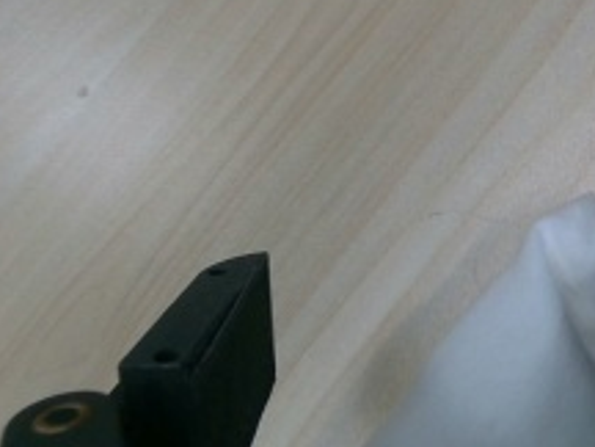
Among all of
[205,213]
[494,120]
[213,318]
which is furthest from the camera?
[205,213]

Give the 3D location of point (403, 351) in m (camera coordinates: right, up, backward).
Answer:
(0.024, -0.029, -0.132)

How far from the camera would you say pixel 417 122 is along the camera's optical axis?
14.9 centimetres

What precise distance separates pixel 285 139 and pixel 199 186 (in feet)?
0.089

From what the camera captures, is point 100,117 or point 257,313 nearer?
point 257,313

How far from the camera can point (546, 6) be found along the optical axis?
0.145m

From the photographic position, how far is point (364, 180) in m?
0.150

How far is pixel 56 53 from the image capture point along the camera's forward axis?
0.696 feet

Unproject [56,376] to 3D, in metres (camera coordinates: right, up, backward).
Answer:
(-0.063, -0.041, -0.169)

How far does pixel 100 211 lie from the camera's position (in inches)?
7.17

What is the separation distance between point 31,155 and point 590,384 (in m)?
0.175

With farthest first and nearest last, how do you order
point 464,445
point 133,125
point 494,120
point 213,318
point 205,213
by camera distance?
point 133,125, point 205,213, point 494,120, point 464,445, point 213,318

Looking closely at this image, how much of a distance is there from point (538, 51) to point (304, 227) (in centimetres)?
7.3

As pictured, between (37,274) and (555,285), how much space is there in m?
0.144

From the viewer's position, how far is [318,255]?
149mm

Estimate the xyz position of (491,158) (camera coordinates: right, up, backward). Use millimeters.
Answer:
(46, 16, -138)

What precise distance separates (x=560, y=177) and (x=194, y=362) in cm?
9.6

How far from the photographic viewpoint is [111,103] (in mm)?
195

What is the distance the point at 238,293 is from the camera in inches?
3.47

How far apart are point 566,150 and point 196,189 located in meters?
0.097

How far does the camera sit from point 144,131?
18.5 cm

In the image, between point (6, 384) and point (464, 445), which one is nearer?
point (464, 445)
